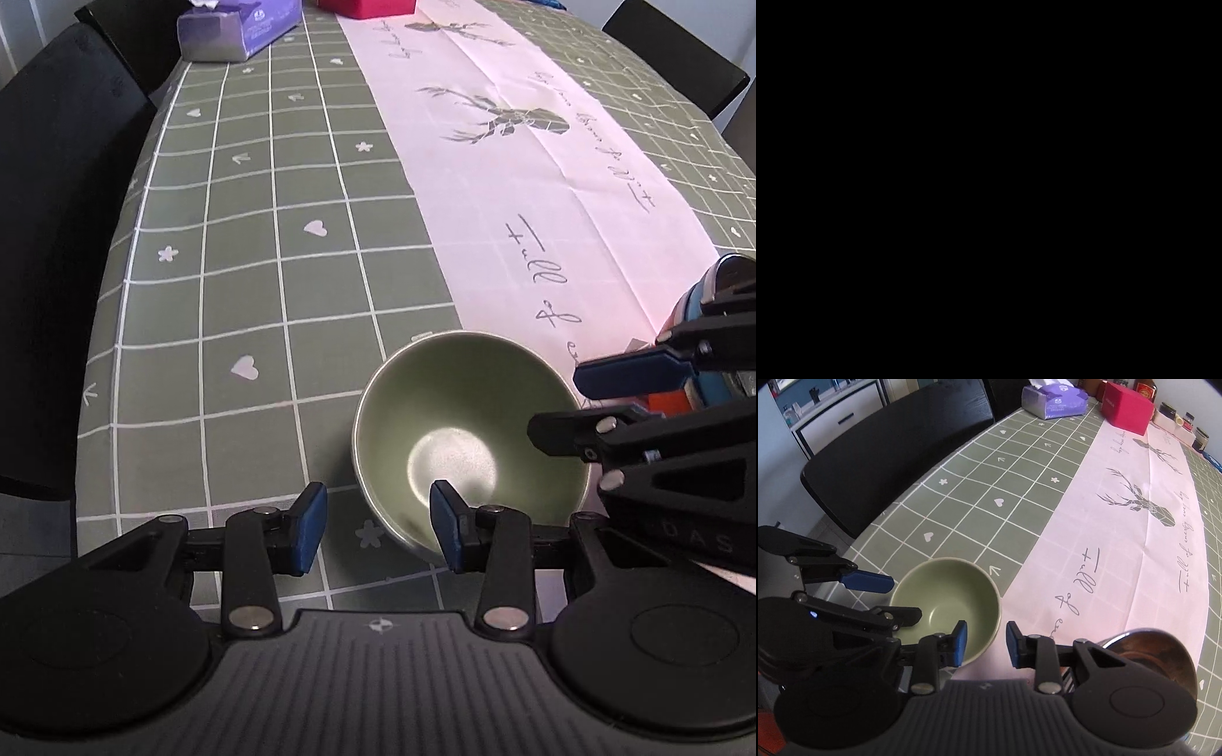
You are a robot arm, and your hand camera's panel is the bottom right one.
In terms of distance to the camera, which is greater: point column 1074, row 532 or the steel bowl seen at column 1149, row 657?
That would be point column 1074, row 532.

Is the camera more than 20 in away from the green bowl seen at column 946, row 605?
No.

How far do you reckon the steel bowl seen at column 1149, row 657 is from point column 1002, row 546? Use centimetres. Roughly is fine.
It comes to 20 cm.

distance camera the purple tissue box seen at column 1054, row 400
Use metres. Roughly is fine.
Approximately 0.37 m.

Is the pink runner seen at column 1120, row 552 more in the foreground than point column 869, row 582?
No.

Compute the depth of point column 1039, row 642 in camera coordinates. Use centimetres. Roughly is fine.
It's roughly 9 cm from the lens.

